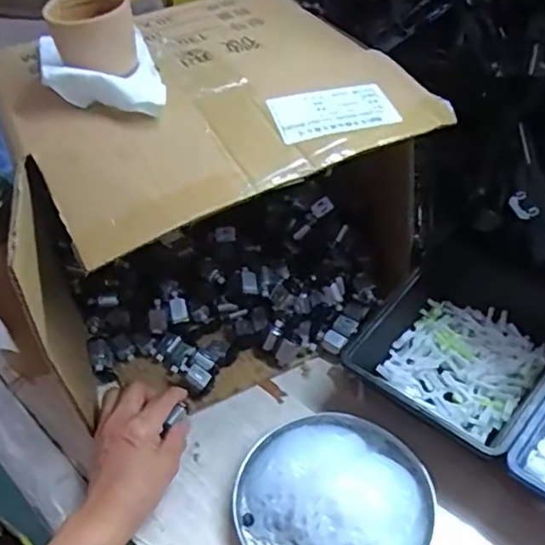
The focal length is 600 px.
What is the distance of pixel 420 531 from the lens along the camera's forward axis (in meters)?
0.428

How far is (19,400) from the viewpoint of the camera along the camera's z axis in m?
0.540

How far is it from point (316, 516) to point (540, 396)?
0.186 m

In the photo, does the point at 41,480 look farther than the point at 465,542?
Yes

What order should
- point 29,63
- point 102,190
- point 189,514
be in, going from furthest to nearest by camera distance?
point 29,63 > point 189,514 > point 102,190

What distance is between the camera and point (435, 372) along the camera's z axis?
52.9 centimetres

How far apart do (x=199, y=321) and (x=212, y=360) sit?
0.047 metres

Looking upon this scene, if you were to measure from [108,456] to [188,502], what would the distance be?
3.10 inches

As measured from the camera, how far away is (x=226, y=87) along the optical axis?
18.24 inches

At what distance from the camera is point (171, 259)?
22.87 inches

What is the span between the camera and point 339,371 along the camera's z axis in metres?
0.547

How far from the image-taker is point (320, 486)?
17.44 inches

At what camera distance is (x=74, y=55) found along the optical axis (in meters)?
0.455

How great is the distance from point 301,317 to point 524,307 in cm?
19.5

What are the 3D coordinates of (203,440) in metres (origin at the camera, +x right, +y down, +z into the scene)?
(-0.059, 0.142, 0.503)

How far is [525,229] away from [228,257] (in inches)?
10.67

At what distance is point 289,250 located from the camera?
0.612 meters

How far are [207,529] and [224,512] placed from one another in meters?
0.018

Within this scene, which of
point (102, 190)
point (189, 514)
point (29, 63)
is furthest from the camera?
point (29, 63)

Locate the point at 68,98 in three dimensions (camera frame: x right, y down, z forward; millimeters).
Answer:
(-152, -129, 444)

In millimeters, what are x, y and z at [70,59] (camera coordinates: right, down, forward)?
(-154, -162, 457)

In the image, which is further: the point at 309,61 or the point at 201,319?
the point at 201,319

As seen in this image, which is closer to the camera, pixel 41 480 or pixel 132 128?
pixel 132 128
